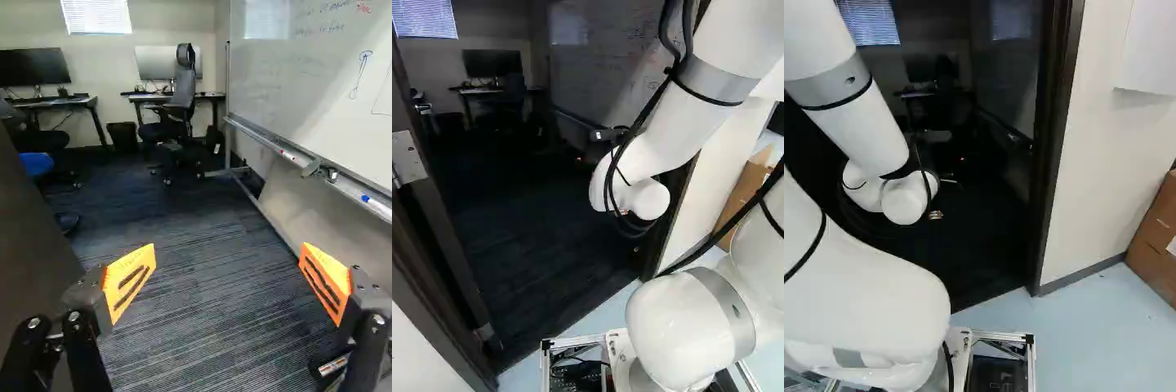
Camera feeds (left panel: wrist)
**Question:** distance from the bin located at [123, 137] to the dark striped carpet located at [208, 270]?
**Answer:** 2.48 metres

**Question:** How far from the camera would you say the dark striped carpet located at [208, 270] is?
**Answer:** 1.24 metres

**Question:** I need the actual distance from the spot at [193, 63] to the spot at [262, 244], not the on-screen one.
**Answer:** 1.86 metres

**Question:** Estimate depth: the spot at [250, 14].
**Answer:** 1.24 metres

**Question:** What is the distance between the camera and the black chair located at [185, 87]?
**Answer:** 2.03 metres

